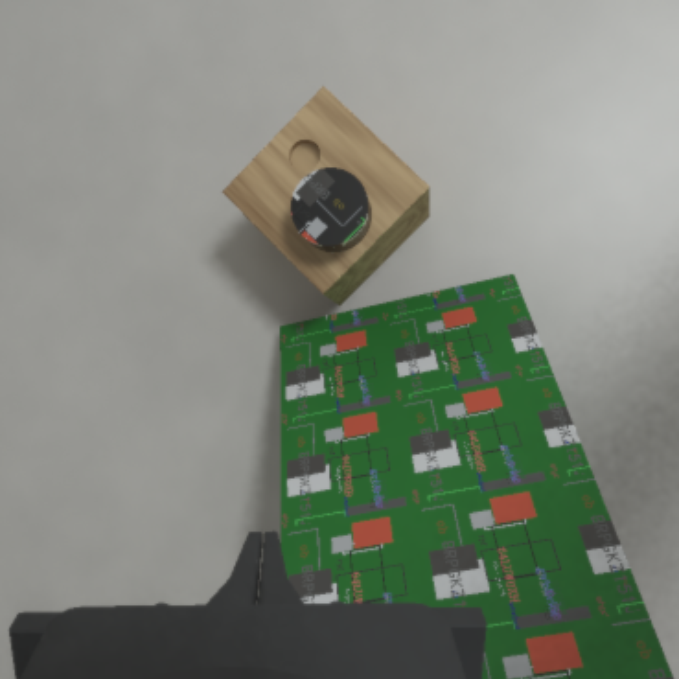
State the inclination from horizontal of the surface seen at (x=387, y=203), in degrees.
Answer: 0 deg
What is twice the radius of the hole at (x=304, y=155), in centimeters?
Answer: 1.8 centimeters
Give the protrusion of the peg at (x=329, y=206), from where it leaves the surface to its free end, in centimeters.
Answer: 2.2 centimeters
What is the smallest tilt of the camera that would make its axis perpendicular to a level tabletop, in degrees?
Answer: 8 deg
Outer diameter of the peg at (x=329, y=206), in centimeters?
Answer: 4.0 centimeters
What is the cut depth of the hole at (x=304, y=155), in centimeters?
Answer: 0.6 centimeters
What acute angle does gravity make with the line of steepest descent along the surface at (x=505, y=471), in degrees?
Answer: 47 deg
